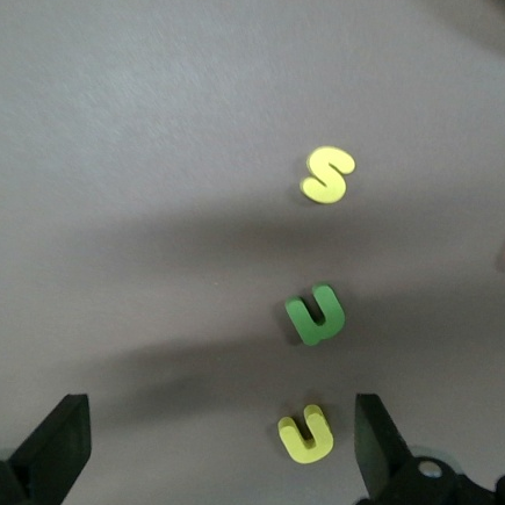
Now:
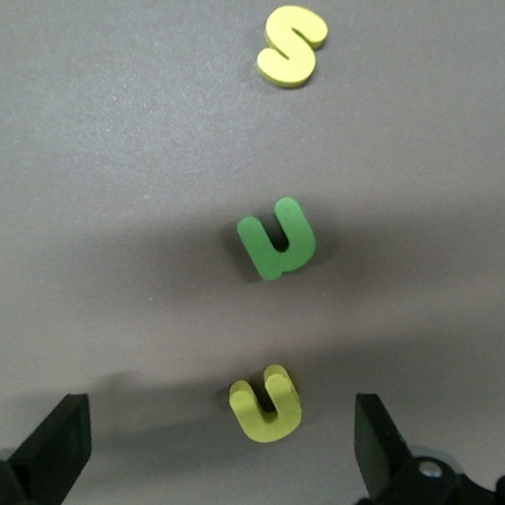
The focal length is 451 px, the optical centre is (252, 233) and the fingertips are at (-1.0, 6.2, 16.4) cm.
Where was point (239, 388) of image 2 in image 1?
[285, 422]
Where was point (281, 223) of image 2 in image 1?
[319, 304]
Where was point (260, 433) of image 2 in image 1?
[302, 456]
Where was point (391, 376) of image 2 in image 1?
[402, 412]
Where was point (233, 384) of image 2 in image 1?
[281, 420]
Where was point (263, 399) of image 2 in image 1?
[303, 430]
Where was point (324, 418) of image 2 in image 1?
[349, 443]
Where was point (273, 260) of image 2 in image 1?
[313, 331]
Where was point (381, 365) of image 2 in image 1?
[393, 404]
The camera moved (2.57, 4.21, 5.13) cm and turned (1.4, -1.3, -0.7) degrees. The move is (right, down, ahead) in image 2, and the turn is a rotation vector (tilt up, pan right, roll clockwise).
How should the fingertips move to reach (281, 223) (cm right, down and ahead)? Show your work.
Same point in image 1: (319, 304)
Lens distortion: small
With the camera's turn undone = (319, 304) rotated by (-1.4, 1.3, 0.7) degrees = (329, 317)
Disparity in y = 317 − 223 = 94 px
Pixels from centre = 317 − 233 = 84 px
Depth = (focal length × move down − pixels from centre × move ahead) / disparity = (451 × 4.21 − 84 × 5.13) / 94 = (1898.71 − 430.92) / 94 = 1467.79 / 94 = 15.6 cm
Right of the camera = (x − centre x) × depth / focal length = (281 − 252) × 15.6 / 451 = 1.0 cm
Down from the camera = (y − centre y) × depth / focal length = (223 − 233) × 15.6 / 451 = -0.3 cm
From the fingertips = (right, down, depth) − fingertips = (1.0, -0.3, 15.6) − (-1.0, 6.2, 16.4) = (2.0, -6.5, -0.8) cm
Is that point where the fingertips would close? no
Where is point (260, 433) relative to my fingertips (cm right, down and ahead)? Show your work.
Same point in image 1: (302, 456)
Lens distortion: small
With the camera's turn undone = (302, 456) rotated by (-1.4, 1.3, 0.7) degrees = (310, 471)
Disparity in x = 310 − 260 = 50 px
Pixels from centre = 310 − 252 = 58 px
Depth = (focal length × move right − pixels from centre × move ahead) / disparity = (451 × 2.57 − 58 × 5.13) / 50 = (1159.07 − 297.54) / 50 = 861.53 / 50 = 17.2 cm
Right of the camera = (x − centre x) × depth / focal length = (260 − 252) × 17.2 / 451 = 0.3 cm
Down from the camera = (y − centre y) × depth / focal length = (433 − 233) × 17.2 / 451 = 7.6 cm
From the fingertips = (right, down, depth) − fingertips = (0.3, 7.6, 17.2) − (-1.0, 6.2, 16.4) = (1.3, 1.4, 0.8) cm
Is that point where the fingertips would close? maybe
